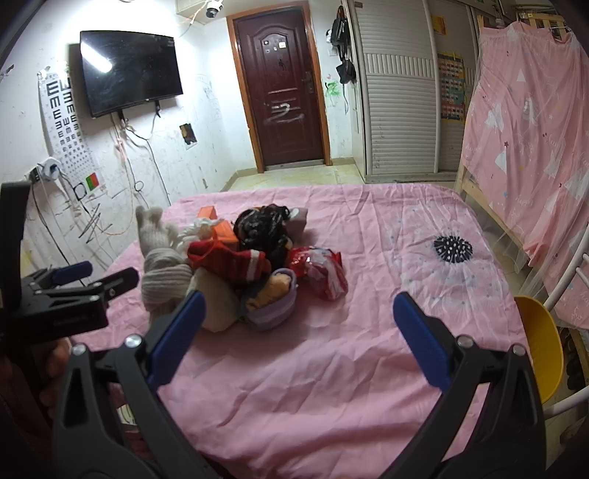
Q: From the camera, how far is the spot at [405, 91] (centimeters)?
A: 151.9
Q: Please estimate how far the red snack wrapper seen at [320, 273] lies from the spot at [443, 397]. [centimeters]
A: 16.2
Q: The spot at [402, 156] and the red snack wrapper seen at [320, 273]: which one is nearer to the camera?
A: red snack wrapper seen at [320, 273]
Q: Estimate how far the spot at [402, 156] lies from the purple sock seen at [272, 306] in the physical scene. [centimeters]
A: 212.5
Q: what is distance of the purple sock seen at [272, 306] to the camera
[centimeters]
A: 17.7
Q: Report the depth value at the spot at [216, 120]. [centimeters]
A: 218.1
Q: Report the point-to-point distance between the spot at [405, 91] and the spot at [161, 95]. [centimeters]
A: 193.4
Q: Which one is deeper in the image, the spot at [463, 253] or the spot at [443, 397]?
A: spot at [463, 253]
